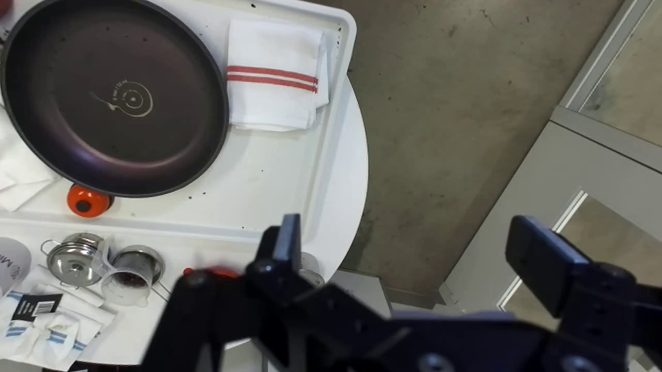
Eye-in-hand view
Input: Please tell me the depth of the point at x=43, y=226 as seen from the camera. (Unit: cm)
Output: Approximately 68.8 cm
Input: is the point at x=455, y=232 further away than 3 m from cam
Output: Nope
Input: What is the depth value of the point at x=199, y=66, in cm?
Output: Approximately 59.9 cm
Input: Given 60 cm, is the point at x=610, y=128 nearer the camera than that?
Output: Nope
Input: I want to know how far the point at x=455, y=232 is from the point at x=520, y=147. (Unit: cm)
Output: Approximately 45.5 cm
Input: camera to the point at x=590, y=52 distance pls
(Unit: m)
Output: Approximately 1.426 m
